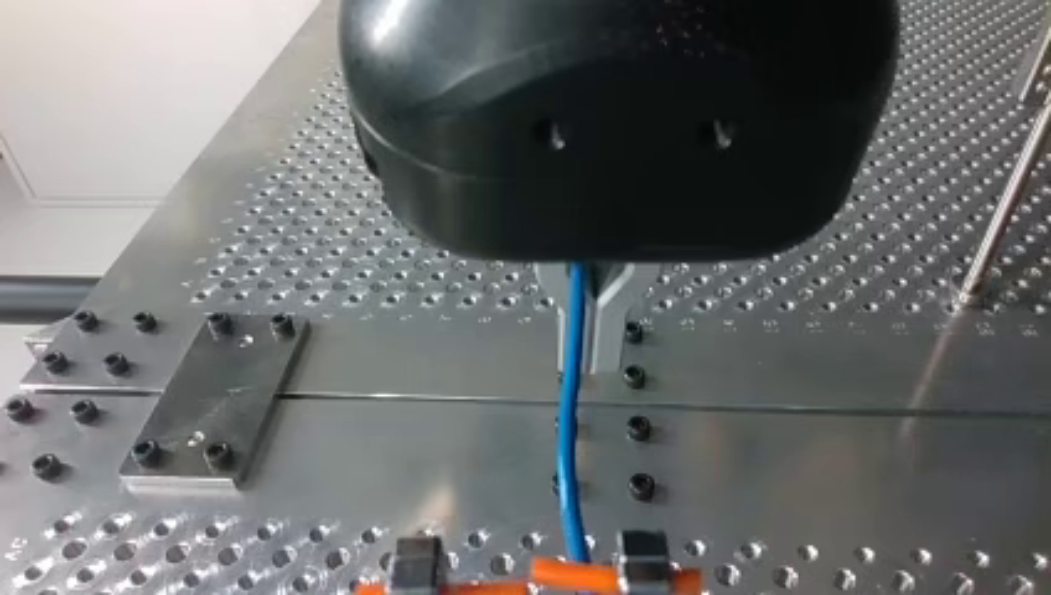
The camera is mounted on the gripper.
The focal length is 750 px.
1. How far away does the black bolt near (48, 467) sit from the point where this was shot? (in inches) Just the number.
12.1
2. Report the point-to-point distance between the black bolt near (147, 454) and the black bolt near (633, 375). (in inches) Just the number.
8.1
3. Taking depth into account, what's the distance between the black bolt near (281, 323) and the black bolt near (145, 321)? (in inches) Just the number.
2.8
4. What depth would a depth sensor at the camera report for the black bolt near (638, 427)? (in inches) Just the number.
12.3
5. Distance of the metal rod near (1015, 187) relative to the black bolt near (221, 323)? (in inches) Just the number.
14.5
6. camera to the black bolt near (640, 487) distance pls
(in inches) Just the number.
11.6
